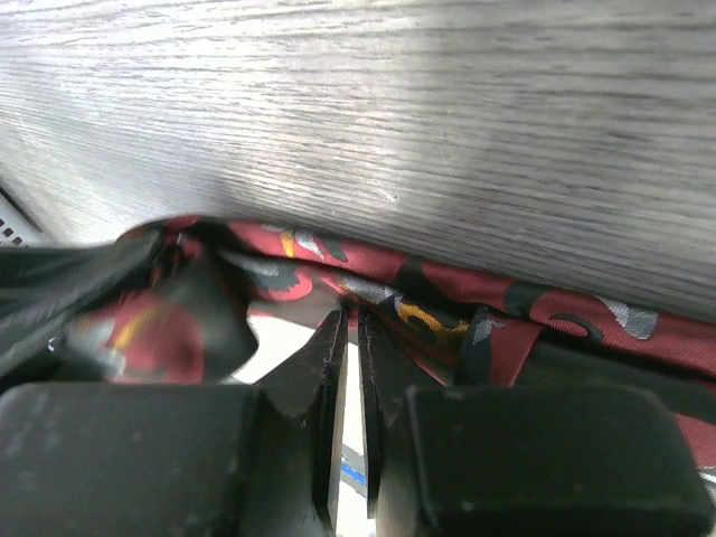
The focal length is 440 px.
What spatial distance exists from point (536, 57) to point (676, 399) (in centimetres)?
7.0

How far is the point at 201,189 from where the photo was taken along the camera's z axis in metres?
0.162

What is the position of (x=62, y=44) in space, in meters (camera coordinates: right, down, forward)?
(-0.101, -0.076, 0.147)

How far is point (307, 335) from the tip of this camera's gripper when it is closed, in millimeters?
58

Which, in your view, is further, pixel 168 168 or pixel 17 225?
pixel 17 225

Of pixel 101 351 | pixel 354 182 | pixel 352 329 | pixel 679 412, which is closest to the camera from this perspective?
pixel 679 412

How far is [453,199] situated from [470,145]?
1.5 cm

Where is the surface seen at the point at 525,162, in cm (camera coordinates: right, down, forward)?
(3.0, -1.9, 8.0)

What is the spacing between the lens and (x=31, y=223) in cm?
40.0

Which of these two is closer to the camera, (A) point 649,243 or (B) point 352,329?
(A) point 649,243

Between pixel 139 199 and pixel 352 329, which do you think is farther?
pixel 139 199

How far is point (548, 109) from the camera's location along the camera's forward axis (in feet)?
0.234

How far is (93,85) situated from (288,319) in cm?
10.9

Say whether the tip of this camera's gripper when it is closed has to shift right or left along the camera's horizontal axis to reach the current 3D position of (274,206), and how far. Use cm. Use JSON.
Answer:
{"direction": "left", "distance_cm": 2.5}

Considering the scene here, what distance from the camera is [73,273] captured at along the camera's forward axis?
153 millimetres

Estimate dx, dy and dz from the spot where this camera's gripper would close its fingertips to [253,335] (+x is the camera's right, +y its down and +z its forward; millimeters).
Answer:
(-37, 7, 13)

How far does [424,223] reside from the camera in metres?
0.107

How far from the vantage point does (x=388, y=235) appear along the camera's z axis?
118 millimetres

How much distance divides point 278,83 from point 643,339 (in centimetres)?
9.6

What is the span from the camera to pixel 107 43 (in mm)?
131

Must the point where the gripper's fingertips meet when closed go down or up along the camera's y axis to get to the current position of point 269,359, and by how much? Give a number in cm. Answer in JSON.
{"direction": "down", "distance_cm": 3.5}

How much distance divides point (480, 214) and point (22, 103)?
8.94 inches

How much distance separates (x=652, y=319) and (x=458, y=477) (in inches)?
2.82

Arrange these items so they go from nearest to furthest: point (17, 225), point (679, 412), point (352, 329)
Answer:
point (679, 412) < point (352, 329) < point (17, 225)

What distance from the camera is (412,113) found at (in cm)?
8.7

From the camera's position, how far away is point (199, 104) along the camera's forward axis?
12.6 centimetres

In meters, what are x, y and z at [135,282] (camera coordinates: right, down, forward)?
(-0.077, 0.005, 0.150)
